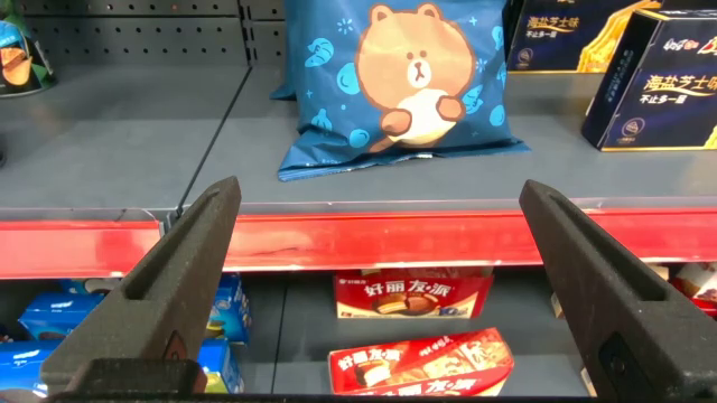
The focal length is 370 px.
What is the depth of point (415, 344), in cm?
51.6
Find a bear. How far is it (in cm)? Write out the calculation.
Position in the image: (415, 61)
Opposite edges: (359, 78), (473, 76)
Apparent size = √((473 − 359)² + (78 − 76)²) = 114 px
Actual size ≈ 8.2 cm
Depth = focal length × actual size ÷ apparent size = 370 × 8.2 ÷ 114 = 26.6 cm
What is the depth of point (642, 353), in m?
0.070
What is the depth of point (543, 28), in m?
0.431
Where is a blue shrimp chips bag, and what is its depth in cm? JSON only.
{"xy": [397, 74], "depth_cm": 24.9}
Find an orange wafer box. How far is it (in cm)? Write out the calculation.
Position in the image: (456, 364)
Opposite edges: (331, 385), (512, 359)
Apparent size = √((512 − 331)² + (385 − 359)²) = 183 px
Actual size ≈ 24.1 cm
Depth = focal length × actual size ÷ apparent size = 370 × 24.1 ÷ 183 = 48.7 cm
